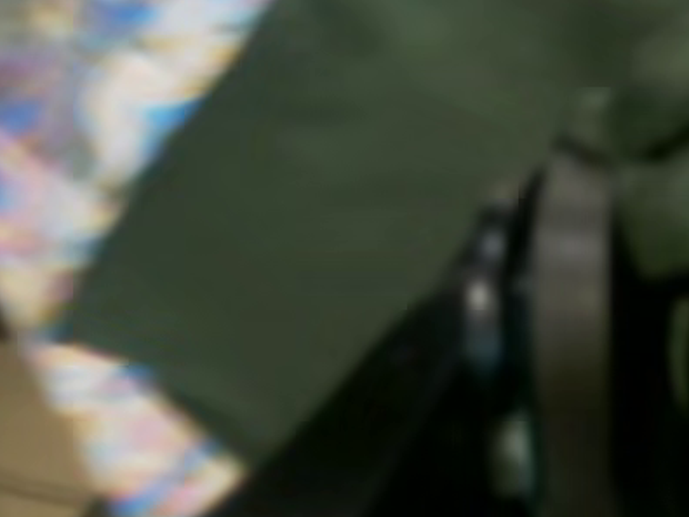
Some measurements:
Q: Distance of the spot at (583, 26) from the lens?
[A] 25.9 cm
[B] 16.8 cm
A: A
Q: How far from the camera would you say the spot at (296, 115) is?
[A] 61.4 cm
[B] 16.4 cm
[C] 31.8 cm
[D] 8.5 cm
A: C
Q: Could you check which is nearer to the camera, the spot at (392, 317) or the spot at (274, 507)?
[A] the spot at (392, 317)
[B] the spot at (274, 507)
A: B
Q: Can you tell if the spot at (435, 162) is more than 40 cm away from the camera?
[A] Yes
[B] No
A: B
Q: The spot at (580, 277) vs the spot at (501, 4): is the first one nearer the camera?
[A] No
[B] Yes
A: B
